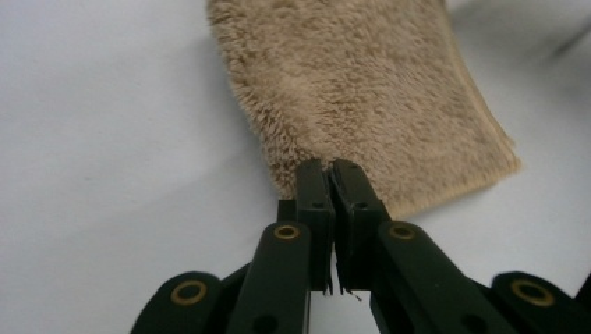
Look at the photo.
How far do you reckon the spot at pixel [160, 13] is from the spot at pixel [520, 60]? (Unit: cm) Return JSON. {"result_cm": 22.4}
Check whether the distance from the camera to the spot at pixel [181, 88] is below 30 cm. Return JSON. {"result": true}
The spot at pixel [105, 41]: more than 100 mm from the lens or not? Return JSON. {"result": true}
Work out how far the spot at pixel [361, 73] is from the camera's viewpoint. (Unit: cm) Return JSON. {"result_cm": 12.9}
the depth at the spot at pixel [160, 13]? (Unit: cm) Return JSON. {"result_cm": 14.9}
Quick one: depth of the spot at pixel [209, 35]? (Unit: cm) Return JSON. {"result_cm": 15.1}
